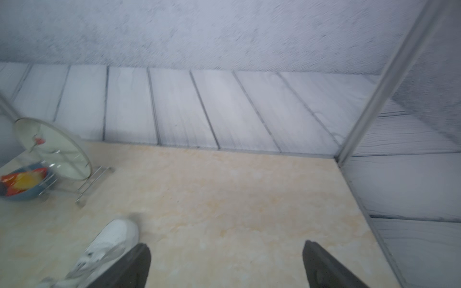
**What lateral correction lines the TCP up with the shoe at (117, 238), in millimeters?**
Close to 215 mm to the left.

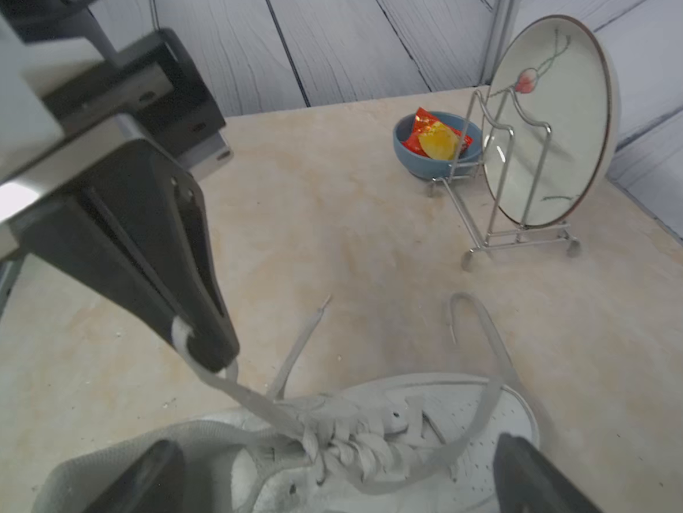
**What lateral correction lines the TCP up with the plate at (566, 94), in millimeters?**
Close to 186 mm to the right.

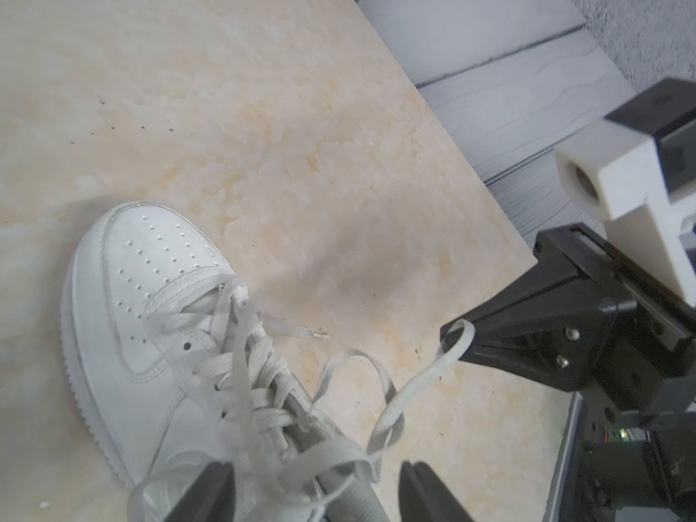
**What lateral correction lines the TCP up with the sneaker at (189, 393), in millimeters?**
Close to 56 mm to the left.

